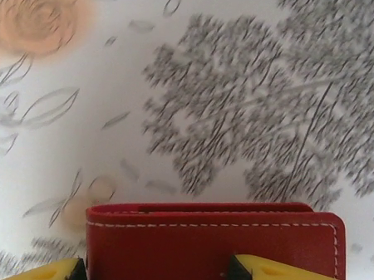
Find the gripper displacement, left-right and up-down in the camera view, that aligns it with the card holder @ (210, 274). I need it in mm. Answer in JSON. Count right and up as positive. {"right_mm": 15, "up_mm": -1}
For this image, determine the depth of the card holder @ (210, 274). I need it in mm. Answer in JSON. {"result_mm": 93}
